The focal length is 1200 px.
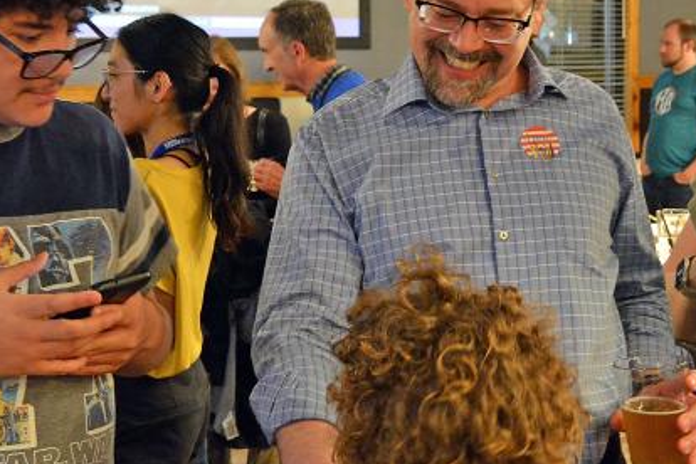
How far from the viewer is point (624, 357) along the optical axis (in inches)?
67.6

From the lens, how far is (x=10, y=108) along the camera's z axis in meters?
1.41

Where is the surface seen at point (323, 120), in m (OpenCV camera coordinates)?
(-0.03, -0.16, 1.68)

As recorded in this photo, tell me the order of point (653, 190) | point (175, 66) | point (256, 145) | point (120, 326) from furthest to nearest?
point (653, 190) → point (256, 145) → point (175, 66) → point (120, 326)

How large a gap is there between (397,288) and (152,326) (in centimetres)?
41

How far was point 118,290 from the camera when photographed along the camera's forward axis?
147cm

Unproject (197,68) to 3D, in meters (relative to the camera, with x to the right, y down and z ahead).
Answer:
(-0.36, -0.39, 2.80)

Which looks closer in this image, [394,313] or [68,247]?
[394,313]

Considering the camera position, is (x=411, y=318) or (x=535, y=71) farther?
(x=535, y=71)

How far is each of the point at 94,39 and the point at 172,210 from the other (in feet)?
4.09

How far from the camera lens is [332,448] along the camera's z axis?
1.38 m

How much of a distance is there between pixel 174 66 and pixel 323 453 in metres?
1.58

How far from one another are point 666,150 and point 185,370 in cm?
515

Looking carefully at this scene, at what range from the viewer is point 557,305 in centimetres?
163

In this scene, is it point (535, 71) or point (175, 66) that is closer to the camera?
point (535, 71)

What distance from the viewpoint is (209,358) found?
3.52 m

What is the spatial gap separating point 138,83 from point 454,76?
4.28ft

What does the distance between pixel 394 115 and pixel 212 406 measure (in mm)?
2175

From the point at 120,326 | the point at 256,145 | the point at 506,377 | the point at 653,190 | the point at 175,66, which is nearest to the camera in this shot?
the point at 506,377

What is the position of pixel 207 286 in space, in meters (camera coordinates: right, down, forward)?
(-0.40, 0.16, 3.40)

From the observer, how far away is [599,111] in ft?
5.79

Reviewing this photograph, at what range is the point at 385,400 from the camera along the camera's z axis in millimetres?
1228

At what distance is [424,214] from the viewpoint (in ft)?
5.28
